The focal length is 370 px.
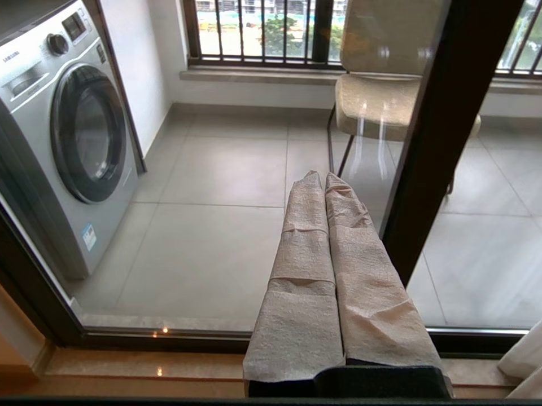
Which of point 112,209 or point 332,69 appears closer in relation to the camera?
point 112,209

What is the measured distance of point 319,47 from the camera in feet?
6.519

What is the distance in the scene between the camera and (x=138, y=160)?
68.04 inches

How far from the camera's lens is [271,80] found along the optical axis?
6.658 ft

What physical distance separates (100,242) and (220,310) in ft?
1.687

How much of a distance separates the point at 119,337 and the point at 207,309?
28.4cm

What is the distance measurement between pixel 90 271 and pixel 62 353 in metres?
0.292

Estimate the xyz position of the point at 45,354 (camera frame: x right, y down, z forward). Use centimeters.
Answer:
(-67.3, 45.4, 112.3)

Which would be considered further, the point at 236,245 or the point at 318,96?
the point at 318,96

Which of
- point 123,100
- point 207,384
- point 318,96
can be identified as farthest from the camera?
point 318,96

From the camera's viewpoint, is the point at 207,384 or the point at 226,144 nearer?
the point at 207,384

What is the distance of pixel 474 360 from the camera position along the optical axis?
1.108m

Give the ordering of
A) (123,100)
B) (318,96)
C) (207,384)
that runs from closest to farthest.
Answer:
(207,384) < (123,100) < (318,96)

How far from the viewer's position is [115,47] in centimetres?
145.4

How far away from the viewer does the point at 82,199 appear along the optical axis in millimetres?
1219

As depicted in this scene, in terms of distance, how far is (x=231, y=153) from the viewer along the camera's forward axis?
190.1cm

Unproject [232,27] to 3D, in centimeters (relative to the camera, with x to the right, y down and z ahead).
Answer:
(-19.7, -90.6, 193.5)

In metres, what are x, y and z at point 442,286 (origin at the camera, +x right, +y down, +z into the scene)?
(0.622, 0.304, 1.292)

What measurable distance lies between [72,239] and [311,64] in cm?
148.2

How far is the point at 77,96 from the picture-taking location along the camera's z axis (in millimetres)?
1156

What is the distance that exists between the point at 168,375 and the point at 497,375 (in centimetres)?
99.6

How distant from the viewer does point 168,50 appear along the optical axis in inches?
76.18

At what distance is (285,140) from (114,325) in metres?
1.208
